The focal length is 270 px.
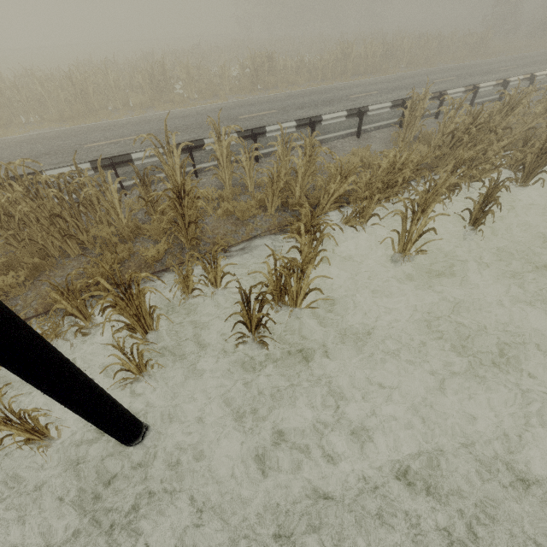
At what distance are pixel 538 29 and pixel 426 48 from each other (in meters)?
18.4

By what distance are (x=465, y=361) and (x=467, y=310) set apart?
3.88 ft

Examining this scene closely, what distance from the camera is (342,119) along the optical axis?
9.36m

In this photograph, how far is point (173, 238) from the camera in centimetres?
591

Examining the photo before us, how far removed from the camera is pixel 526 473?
336 cm

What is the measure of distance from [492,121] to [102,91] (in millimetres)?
17444

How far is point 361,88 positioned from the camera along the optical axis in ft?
48.0

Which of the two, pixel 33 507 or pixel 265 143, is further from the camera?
pixel 265 143

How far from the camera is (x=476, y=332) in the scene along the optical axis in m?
4.84

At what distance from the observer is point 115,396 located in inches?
161

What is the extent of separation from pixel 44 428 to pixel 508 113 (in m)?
11.9

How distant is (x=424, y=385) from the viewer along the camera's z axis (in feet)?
13.7

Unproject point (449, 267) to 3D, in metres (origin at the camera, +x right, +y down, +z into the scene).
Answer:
(3.90, -0.14, 6.07)

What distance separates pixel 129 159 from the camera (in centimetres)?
706

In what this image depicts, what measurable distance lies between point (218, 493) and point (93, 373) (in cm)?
267

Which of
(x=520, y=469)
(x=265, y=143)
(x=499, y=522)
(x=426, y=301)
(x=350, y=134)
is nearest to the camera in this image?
(x=499, y=522)

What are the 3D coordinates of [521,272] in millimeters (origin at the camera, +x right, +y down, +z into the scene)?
(5326, -28, 5867)

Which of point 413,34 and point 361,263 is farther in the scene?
point 413,34

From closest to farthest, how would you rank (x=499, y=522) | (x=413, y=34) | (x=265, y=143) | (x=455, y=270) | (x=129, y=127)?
(x=499, y=522) → (x=455, y=270) → (x=265, y=143) → (x=129, y=127) → (x=413, y=34)

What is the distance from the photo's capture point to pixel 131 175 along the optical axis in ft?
25.8

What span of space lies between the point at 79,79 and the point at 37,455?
1608 cm

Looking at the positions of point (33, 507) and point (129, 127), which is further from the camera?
point (129, 127)
